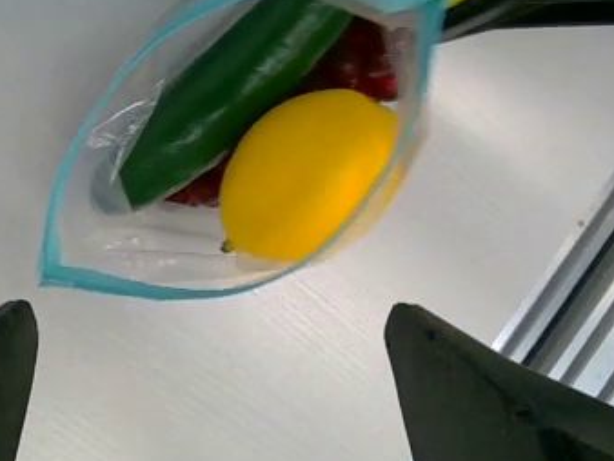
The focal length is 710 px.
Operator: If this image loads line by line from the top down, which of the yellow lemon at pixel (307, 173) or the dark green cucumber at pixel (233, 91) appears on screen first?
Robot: the dark green cucumber
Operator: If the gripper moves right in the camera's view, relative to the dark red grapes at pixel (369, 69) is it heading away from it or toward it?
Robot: toward it
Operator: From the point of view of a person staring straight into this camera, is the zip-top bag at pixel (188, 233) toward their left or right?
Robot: right
